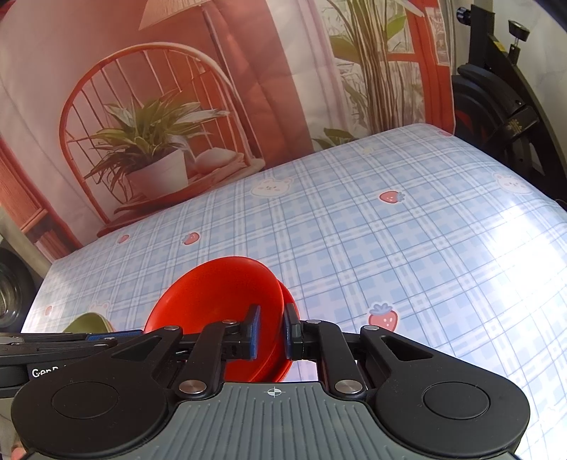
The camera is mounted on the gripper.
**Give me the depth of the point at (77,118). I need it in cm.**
39.4

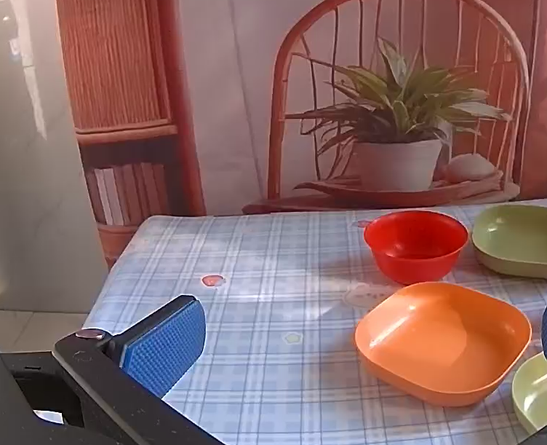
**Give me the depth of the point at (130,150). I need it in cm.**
86.7

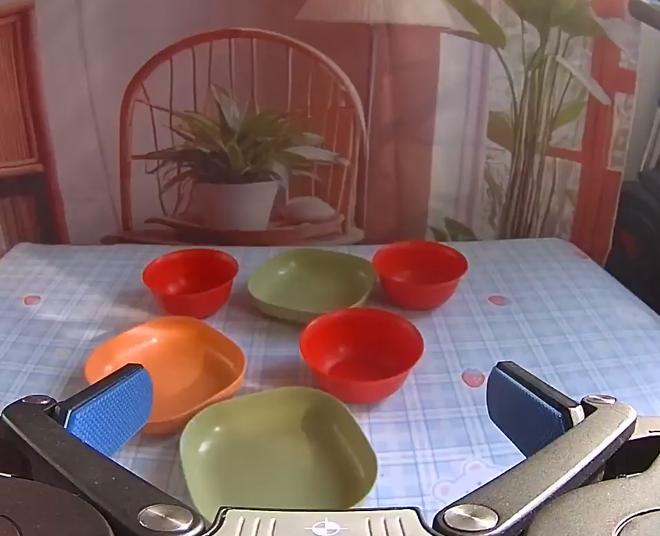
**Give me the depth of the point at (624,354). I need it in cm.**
53.4

